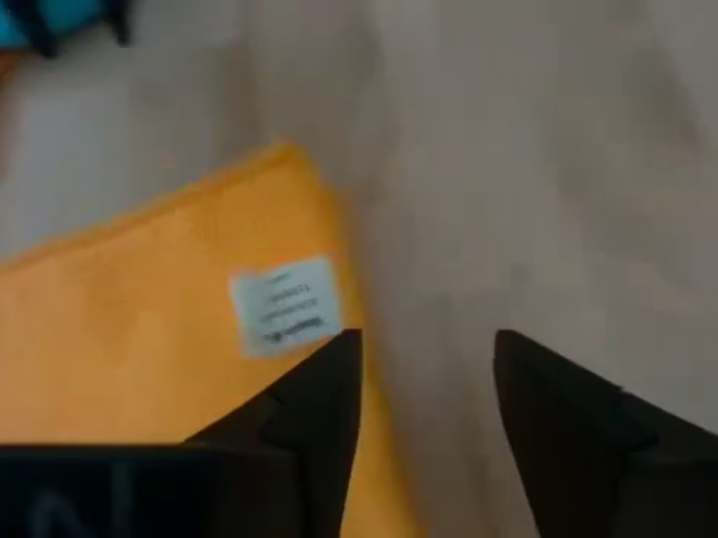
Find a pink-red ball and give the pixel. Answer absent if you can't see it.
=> absent
